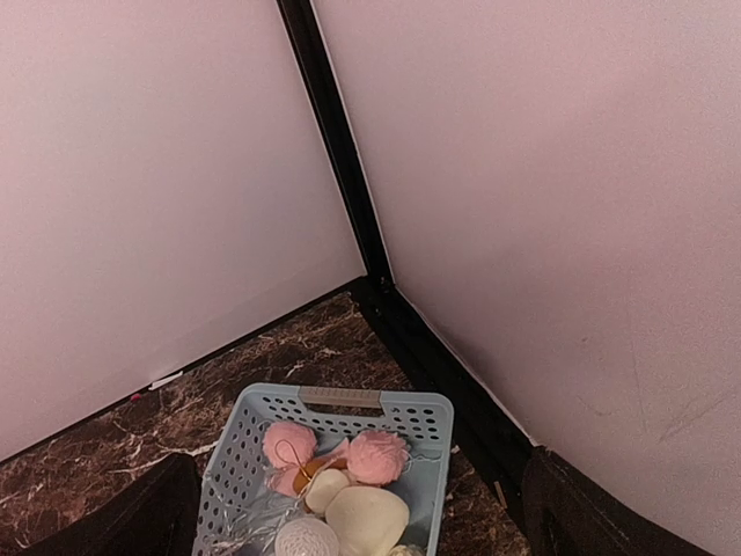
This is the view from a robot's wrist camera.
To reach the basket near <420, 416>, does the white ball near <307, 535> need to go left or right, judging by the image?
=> Right
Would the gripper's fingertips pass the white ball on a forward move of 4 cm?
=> Nope
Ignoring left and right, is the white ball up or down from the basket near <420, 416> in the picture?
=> Down
